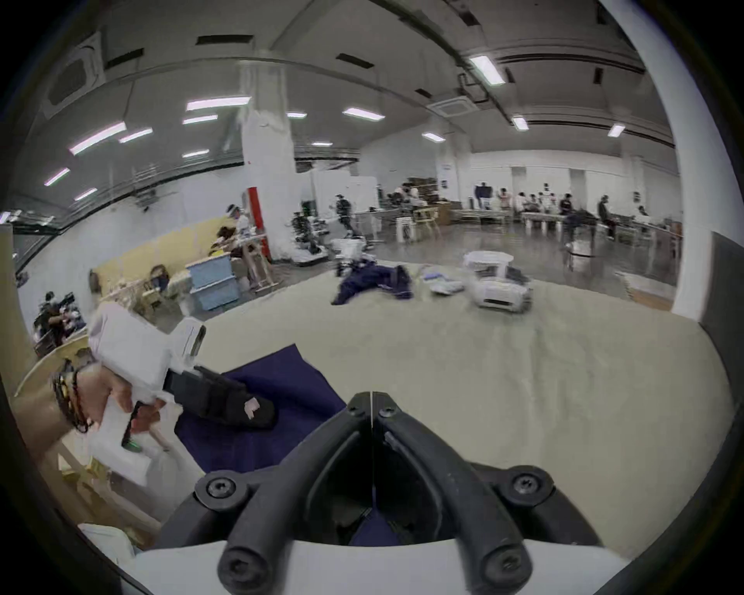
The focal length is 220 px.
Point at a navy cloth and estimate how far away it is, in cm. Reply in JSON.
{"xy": [370, 276], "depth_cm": 87.7}
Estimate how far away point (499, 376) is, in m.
0.359
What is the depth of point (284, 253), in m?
4.032
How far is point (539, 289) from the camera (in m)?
0.665
